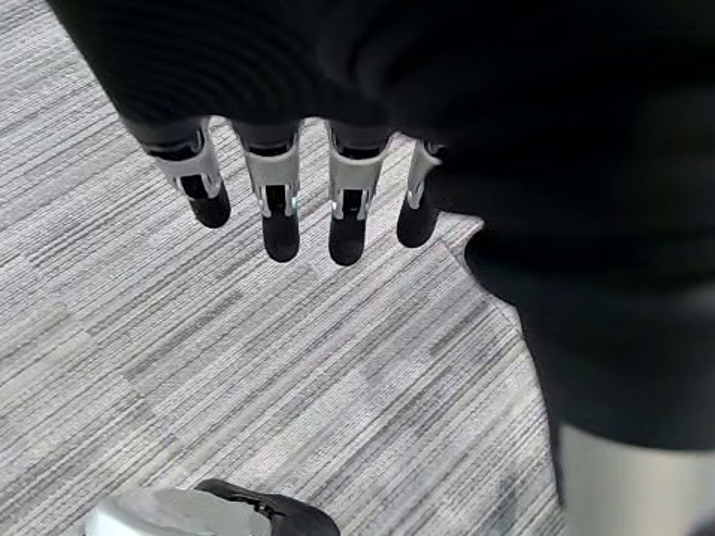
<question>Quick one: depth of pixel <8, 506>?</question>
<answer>43.0 centimeters.</answer>
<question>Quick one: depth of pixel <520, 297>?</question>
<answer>6.3 centimeters.</answer>
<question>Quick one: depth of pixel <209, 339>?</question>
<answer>52.7 centimeters.</answer>
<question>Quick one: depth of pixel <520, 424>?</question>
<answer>60.5 centimeters.</answer>
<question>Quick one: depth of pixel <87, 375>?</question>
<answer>48.4 centimeters.</answer>
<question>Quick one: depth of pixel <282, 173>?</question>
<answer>15.1 centimeters.</answer>
